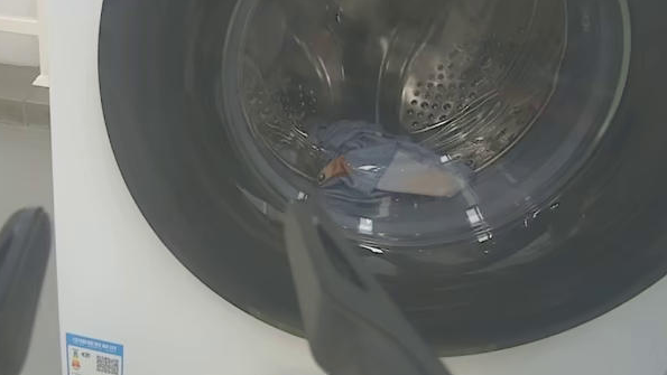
* **depth to the spot at column 462, row 349 (meters):** 0.497
* **nearer item, the spot at column 646, row 118 vs the spot at column 110, row 308:** spot at column 646, row 118
* **the spot at column 216, row 305 depth estimate (meters):** 0.517
* **the spot at column 234, row 302 depth (meters):** 0.480
* **sensor-to-spot at column 549, row 299 distance (meters):** 0.480
* **distance camera to the spot at column 446, row 184 (meters):** 0.522
* **Euclidean distance the spot at column 462, row 349 to the spot at column 446, row 184 (meters):** 0.136
